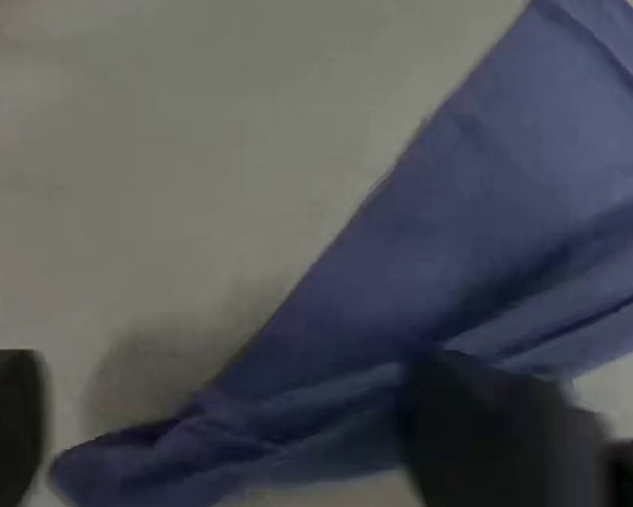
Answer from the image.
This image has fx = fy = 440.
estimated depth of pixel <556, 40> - 24.5 centimeters
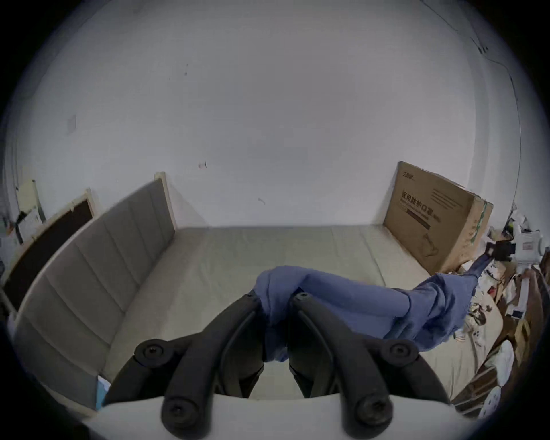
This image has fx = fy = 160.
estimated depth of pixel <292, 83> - 63.2 centimeters
